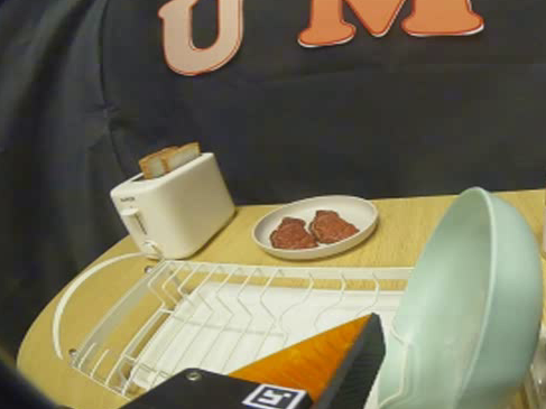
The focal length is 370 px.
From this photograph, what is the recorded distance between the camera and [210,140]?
2.849 feet

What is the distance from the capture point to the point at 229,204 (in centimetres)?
73.0

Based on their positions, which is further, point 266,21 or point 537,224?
point 266,21

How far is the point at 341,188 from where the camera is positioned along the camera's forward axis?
0.761 metres

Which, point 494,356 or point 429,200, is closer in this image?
point 494,356

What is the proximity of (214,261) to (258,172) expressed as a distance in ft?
1.067

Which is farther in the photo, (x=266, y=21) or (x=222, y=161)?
(x=222, y=161)

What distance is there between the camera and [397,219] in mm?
561

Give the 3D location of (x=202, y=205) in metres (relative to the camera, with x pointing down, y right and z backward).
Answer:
(0.003, -0.128, -0.649)

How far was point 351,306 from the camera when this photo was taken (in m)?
0.370

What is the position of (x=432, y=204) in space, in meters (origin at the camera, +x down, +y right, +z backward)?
(0.000, 0.269, -0.583)

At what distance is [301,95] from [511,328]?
68.7 centimetres

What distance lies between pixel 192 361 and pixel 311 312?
150mm

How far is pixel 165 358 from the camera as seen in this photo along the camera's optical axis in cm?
37.1

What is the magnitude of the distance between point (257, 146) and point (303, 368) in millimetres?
736

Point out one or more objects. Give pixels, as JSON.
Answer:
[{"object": "pale green plate", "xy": [460, 316]}, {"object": "white wire dish rack", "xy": [219, 316]}]

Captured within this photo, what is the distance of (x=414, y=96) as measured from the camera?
24.12 inches

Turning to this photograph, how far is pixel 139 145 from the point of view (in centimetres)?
99.0
